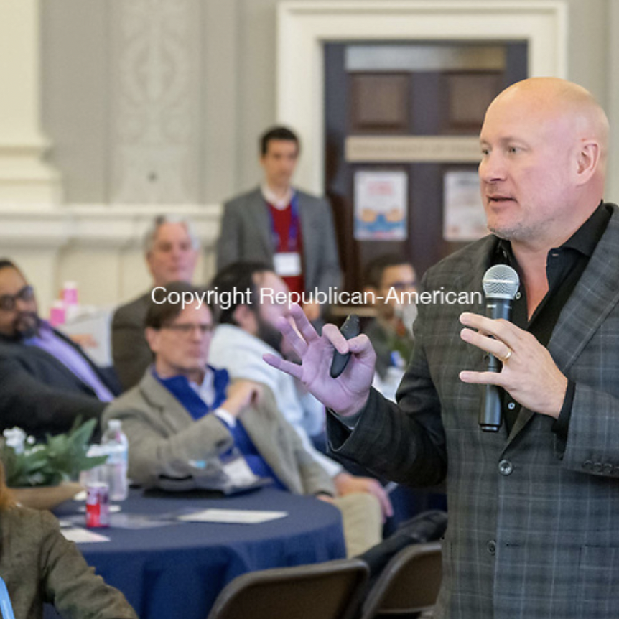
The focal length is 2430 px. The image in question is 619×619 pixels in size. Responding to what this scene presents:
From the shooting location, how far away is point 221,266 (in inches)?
573

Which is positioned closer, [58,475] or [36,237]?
[58,475]

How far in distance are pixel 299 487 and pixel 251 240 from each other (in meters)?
5.67

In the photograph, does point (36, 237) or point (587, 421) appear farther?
point (36, 237)

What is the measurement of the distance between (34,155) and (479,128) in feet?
9.45

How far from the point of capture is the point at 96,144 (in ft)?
50.8

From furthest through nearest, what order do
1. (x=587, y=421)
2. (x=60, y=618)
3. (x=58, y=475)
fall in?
(x=58, y=475) → (x=60, y=618) → (x=587, y=421)

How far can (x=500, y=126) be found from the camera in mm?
3610

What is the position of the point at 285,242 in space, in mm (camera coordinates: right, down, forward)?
(-146, -407, 14735)

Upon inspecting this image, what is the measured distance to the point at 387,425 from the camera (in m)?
3.77

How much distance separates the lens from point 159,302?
357 inches

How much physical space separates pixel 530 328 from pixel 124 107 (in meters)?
12.1

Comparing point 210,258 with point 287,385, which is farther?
point 210,258

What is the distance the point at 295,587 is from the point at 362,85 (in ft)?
34.3

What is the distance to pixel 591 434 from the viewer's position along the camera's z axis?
3.32 meters

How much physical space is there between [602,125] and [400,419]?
563 mm

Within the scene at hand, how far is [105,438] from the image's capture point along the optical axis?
7720 millimetres

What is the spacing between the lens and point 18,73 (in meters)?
15.2

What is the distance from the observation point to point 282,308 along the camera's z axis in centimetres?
1087

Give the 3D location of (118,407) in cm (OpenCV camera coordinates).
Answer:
(-63, 33, 806)

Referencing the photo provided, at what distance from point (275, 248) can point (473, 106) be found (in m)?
2.03

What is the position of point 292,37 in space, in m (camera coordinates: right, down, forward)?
(-0.11, -1.73, 15.47)

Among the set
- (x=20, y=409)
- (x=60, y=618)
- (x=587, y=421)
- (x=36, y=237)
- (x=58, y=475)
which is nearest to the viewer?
(x=587, y=421)
